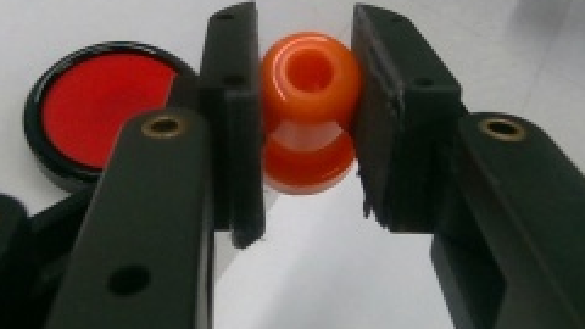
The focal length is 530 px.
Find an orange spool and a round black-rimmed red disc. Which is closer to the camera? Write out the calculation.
Orange spool: at (308, 67), depth ≈ 10.4 cm
Round black-rimmed red disc: at (106, 84), depth ≈ 20.5 cm
Compare the depths: 10.4 < 20.5
Closer: orange spool
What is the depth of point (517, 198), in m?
0.063
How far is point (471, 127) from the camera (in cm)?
7.7
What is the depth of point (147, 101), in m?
0.203
